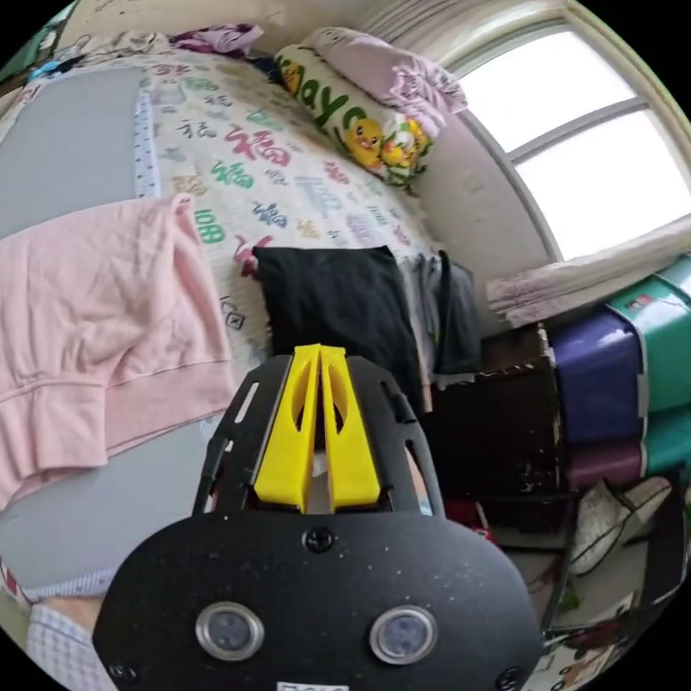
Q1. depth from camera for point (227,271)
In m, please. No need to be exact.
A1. 0.40

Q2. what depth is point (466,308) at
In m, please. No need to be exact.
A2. 0.66

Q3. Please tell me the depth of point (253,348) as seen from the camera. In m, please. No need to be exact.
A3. 0.40

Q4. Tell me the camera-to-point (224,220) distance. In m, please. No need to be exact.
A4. 0.42

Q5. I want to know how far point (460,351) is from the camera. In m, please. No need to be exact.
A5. 0.66

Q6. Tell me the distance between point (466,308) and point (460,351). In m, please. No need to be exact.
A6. 0.13

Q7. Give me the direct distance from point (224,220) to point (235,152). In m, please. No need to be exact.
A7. 0.26

